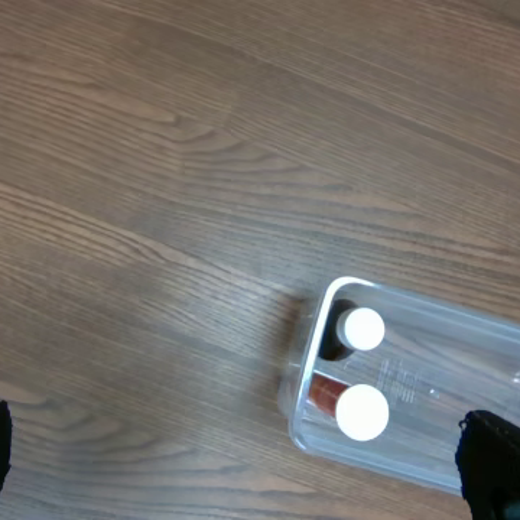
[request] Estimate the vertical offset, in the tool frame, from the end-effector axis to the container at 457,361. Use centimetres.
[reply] Down: 21.5 cm.
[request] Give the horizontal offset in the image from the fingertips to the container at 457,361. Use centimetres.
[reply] Right: 21.8 cm.
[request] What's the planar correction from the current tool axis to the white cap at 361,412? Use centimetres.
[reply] Right: 8.1 cm and down: 14.2 cm.
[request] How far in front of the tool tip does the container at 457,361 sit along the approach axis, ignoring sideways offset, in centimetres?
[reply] 29.5 cm.
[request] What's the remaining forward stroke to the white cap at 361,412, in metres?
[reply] 0.152 m.
